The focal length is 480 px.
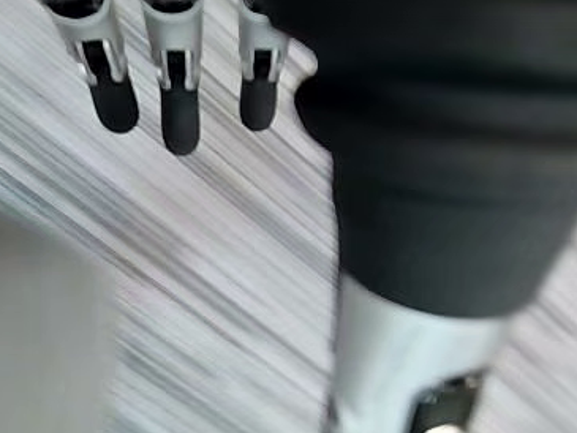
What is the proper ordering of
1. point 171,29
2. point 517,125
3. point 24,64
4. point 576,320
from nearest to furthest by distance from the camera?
1. point 517,125
2. point 171,29
3. point 24,64
4. point 576,320

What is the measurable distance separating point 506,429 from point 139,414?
1.632 ft

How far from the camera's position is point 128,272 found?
0.464 metres

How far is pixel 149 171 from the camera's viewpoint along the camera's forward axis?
1.592ft

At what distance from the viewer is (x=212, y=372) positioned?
49.5cm

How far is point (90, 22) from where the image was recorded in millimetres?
124

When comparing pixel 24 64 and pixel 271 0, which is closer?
pixel 271 0

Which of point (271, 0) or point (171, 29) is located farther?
point (171, 29)

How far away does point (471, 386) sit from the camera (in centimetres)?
7.9

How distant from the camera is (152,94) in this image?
494 mm

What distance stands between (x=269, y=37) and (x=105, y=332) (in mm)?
394

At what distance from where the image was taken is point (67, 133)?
1.484 ft

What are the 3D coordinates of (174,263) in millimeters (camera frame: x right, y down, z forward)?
(-119, 48, 488)

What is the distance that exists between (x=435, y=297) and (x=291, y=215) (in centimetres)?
48.9

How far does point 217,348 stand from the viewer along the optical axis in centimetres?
50.0

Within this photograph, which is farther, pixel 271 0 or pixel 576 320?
pixel 576 320

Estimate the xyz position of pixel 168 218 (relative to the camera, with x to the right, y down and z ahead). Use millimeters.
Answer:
(-126, 2, 489)

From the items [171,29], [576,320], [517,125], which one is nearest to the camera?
[517,125]

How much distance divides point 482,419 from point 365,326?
683 millimetres

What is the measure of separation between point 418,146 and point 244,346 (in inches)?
19.11

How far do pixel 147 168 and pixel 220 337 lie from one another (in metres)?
0.194

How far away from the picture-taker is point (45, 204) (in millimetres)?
435

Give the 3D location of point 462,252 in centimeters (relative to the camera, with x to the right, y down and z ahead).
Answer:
(2.1, 0.4, 6.3)
